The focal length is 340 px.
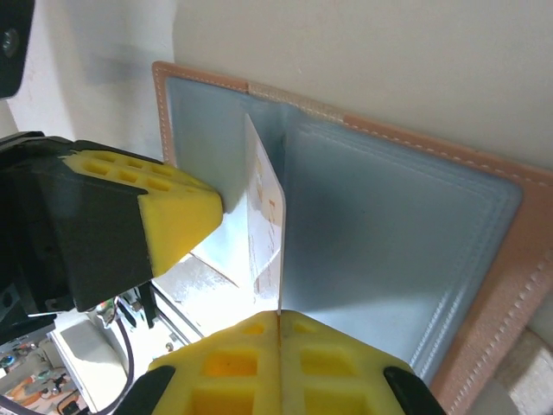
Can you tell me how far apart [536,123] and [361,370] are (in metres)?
0.060

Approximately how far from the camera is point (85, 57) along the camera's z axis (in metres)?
0.220

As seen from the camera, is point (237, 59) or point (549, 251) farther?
point (237, 59)

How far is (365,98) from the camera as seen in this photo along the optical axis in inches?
3.65

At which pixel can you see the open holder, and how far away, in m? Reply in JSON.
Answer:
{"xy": [397, 225], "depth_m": 0.097}

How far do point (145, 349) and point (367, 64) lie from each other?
0.426m

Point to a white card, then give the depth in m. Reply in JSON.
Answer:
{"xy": [266, 215], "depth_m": 0.105}

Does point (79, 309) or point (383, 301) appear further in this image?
point (79, 309)

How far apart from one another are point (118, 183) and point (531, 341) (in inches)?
5.35

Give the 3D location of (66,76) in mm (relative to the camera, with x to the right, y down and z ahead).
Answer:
(-160, -101, 259)

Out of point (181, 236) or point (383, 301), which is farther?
point (181, 236)

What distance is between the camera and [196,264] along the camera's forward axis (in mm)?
215

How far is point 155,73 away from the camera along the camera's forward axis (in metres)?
0.164

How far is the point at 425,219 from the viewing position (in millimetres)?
89

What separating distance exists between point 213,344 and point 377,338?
68mm

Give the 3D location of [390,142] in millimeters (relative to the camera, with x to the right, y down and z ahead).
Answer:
(31, -17, 91)

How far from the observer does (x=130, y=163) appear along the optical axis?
15.5 centimetres

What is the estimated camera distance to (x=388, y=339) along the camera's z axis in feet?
0.369

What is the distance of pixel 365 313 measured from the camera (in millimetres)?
118
